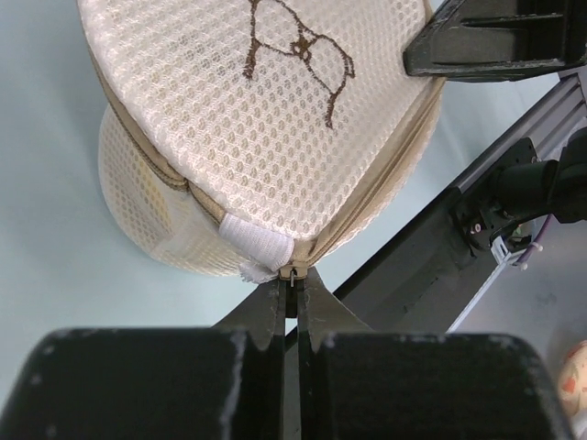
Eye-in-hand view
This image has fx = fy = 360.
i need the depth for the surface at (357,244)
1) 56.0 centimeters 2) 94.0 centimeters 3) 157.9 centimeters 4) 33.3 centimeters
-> 4) 33.3 centimeters
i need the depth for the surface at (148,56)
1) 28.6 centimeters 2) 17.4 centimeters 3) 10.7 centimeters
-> 3) 10.7 centimeters
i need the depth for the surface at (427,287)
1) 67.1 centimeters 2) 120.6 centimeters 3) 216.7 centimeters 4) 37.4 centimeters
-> 4) 37.4 centimeters
